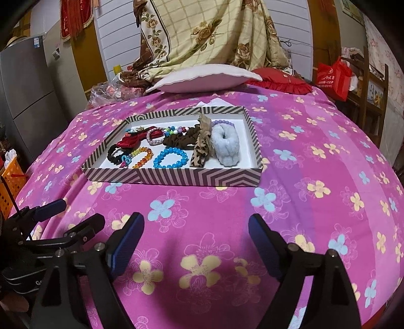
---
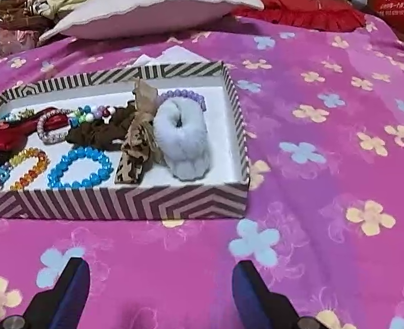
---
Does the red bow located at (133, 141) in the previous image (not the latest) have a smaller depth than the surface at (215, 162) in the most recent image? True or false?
False
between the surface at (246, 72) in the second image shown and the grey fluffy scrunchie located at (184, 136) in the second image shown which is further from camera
surface at (246, 72) in the second image shown
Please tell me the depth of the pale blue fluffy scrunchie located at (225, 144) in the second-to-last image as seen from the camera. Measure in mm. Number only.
219
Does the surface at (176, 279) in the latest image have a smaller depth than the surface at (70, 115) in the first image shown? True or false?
True
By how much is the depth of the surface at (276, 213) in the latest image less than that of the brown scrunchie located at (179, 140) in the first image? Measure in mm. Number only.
67
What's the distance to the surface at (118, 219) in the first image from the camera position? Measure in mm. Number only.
201
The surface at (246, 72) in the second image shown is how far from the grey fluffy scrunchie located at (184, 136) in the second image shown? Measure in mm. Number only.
252
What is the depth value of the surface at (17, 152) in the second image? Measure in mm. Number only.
304
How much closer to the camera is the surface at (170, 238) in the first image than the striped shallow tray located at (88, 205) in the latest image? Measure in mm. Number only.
37
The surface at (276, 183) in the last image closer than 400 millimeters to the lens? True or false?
True
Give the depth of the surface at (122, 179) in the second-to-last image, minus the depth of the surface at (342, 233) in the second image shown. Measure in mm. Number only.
38
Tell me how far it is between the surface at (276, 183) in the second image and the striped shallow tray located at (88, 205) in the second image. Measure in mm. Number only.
152
